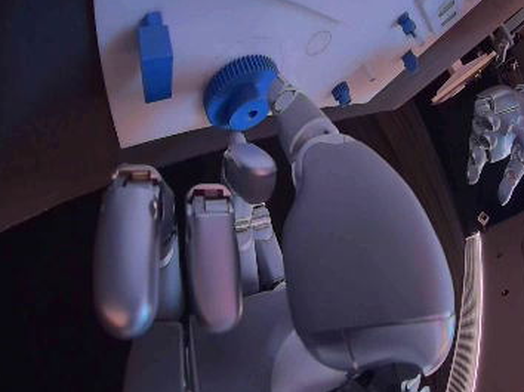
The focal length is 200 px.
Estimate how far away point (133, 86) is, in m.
0.09
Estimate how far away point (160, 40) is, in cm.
6.1
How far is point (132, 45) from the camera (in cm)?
7.0
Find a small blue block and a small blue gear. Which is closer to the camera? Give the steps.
Small blue block: at (154, 39), depth ≈ 6.0 cm
Small blue gear: at (237, 98), depth ≈ 12.9 cm
Comparison: 6.0 < 12.9
Answer: small blue block
